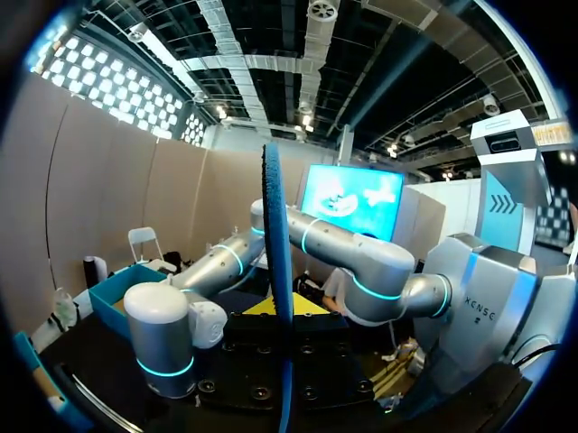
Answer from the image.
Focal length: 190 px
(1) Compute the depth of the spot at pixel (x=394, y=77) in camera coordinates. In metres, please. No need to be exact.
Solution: 2.7 meters
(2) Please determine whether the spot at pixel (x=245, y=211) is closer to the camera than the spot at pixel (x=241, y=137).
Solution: yes
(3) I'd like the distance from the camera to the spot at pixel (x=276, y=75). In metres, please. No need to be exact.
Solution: 4.1 meters
